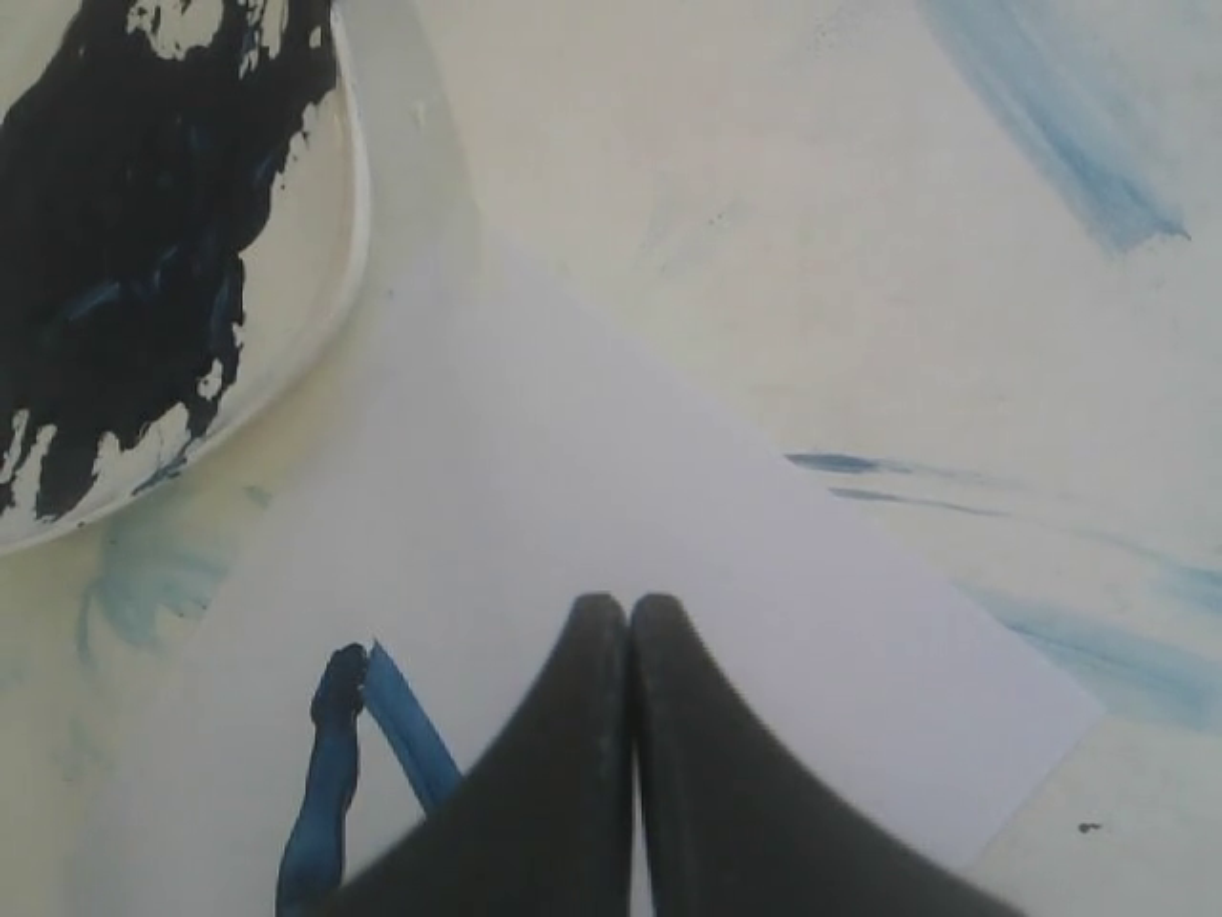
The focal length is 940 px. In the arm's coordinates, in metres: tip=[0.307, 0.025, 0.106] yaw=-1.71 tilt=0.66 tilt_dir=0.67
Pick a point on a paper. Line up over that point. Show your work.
Paper: pixel (516, 467)
Going straight down, the gripper lands at: (822, 606)
Gap right in the image ~ -0.081 m
Gap up in the image ~ 0.030 m
Image right, in the arm's axes = (cos(yaw), sin(yaw)) = (cos(-1.71), sin(-1.71)) = (-0.139, -0.990)
Image up, in the arm's axes = (-sin(yaw), cos(yaw)) = (0.990, -0.139)
Move = gap right * image right + gap up * image up = -0.081 * (-0.139, -0.990) + 0.030 * (0.990, -0.139) = (0.041, 0.076) m
New position = tip + move = (0.307, 0.025) + (0.041, 0.076) = (0.348, 0.101) m
Distance to move = sqrt(0.041**2 + 0.076**2) = 0.086 m
Lined up to begin with (within 0.02 m)? 0.086 >= 0.02, so no
